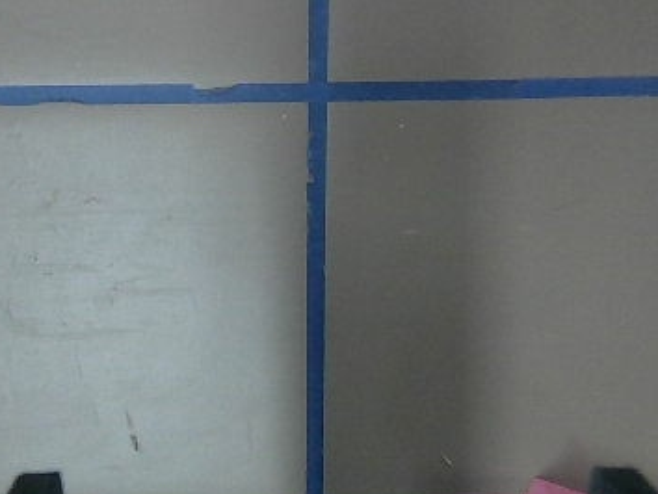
1. What's the range from the camera to point (116, 301), in centimetres? Reply in plain English.
Somewhere near 46.1 cm.
2. please estimate depth for point (105, 253)
In centimetres, please. Reply in plain English.
Somewhere near 45.5 cm.
3. i need the depth for point (469, 251)
In centimetres, please. Reply in plain English.
It's 47.0 cm away.
4. How far away from the viewer does point (491, 364) sit, in centimetres? Reply in plain English.
Its depth is about 48.5 cm.
